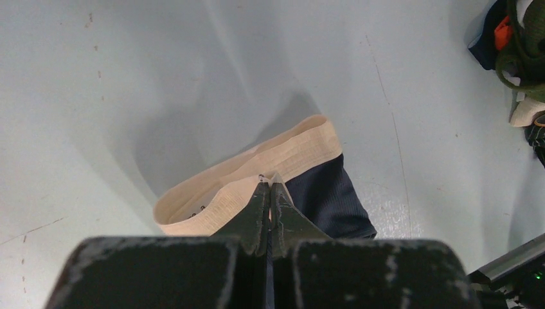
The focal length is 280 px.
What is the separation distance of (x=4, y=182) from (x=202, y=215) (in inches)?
4.96

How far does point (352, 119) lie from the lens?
0.236 metres

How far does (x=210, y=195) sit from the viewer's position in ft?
0.693

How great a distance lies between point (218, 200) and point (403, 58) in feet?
0.620

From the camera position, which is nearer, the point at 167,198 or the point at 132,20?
the point at 132,20

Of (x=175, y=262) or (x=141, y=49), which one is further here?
(x=141, y=49)

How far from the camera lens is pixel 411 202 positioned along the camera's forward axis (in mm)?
296

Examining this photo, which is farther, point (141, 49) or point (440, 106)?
point (440, 106)

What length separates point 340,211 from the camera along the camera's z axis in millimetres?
250

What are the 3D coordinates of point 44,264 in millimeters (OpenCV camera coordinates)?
(-170, 81, 203)

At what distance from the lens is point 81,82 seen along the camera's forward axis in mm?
169

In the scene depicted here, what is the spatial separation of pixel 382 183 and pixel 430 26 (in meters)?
0.145

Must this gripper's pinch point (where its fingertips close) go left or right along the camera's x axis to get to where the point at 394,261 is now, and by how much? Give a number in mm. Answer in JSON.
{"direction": "right", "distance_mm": 16}

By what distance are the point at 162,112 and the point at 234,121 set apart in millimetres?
50

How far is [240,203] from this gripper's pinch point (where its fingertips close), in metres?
0.053

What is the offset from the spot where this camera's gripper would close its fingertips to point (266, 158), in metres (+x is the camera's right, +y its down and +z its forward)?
(-0.005, -0.017, 0.068)

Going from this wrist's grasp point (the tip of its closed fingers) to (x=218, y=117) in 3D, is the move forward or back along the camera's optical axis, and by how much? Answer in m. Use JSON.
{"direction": "forward", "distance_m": 0.052}

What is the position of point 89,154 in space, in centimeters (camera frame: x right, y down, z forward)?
(-12.5, -0.1, 18.4)

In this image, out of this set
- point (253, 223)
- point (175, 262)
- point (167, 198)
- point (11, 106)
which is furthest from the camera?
point (167, 198)

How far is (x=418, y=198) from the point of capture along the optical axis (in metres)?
0.297

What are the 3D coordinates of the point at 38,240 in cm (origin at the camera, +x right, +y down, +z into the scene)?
(-16.9, 6.1, 19.5)

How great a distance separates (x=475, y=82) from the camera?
0.262 metres

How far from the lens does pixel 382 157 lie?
10.28 inches

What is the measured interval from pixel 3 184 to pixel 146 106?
102 millimetres

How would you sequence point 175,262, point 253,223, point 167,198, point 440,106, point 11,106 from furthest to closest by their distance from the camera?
point 440,106 → point 167,198 → point 11,106 → point 253,223 → point 175,262

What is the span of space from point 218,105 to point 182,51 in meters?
0.042

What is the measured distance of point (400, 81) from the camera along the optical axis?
236 millimetres
